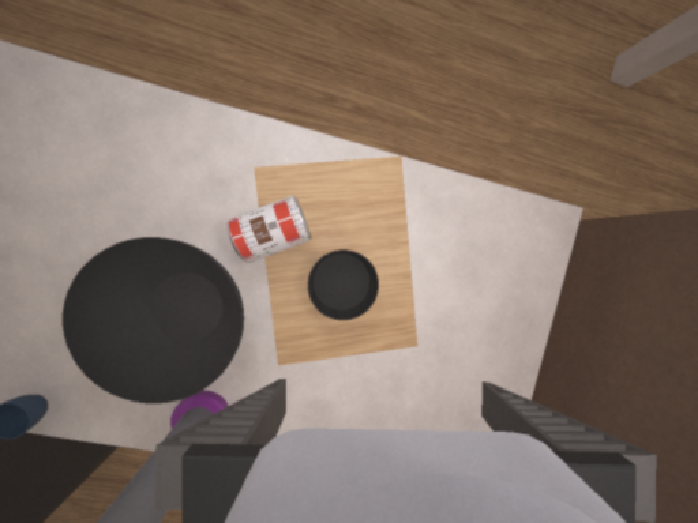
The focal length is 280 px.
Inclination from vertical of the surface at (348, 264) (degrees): 90°
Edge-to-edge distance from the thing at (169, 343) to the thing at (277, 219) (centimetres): 2.5 centimeters
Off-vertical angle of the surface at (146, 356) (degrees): 40°
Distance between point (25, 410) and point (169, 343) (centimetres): 21.0 centimeters
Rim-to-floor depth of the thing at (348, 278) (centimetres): 4.1 centimeters
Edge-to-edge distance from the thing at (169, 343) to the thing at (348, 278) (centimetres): 9.6 centimeters
